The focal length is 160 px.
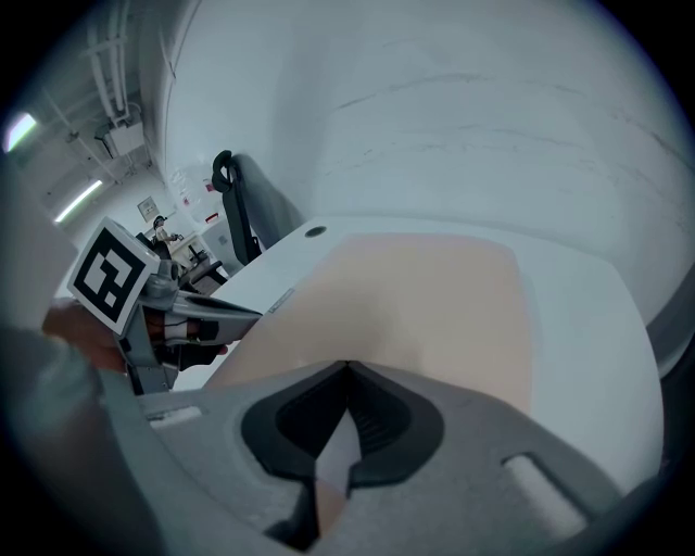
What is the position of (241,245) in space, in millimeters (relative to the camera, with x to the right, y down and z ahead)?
(-554, -158, 755)

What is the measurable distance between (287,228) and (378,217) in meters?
0.527

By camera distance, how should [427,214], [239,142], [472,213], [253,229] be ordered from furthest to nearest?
[253,229], [239,142], [427,214], [472,213]

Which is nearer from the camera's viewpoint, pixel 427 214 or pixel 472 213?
pixel 472 213

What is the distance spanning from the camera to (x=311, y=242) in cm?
43.2

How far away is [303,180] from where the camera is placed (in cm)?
53.0

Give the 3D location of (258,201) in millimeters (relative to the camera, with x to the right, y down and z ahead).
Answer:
(-482, -405, 774)

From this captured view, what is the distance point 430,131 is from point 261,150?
63.0 cm

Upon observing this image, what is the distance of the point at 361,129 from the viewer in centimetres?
32.3

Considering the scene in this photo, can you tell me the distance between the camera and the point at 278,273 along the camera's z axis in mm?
364

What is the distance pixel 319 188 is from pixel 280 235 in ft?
1.498

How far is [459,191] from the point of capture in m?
0.298

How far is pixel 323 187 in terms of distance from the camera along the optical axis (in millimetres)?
506

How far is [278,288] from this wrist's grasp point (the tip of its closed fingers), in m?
0.258

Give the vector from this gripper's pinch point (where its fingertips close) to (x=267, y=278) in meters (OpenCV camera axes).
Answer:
(-0.181, -0.048, 0.253)

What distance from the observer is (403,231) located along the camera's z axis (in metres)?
0.361

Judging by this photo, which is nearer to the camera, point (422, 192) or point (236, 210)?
point (422, 192)

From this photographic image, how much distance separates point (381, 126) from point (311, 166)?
0.876ft

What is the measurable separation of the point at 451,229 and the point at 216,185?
107.7 cm

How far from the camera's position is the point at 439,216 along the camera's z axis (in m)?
0.362

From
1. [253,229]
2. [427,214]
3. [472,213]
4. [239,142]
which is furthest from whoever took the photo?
[253,229]

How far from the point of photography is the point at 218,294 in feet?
1.191

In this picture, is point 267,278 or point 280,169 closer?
point 267,278

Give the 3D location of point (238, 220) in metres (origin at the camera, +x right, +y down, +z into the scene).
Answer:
(-0.501, -0.253, 0.643)

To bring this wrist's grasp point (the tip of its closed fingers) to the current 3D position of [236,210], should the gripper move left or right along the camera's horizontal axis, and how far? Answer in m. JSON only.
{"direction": "left", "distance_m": 0.492}

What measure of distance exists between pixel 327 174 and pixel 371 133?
0.631 feet
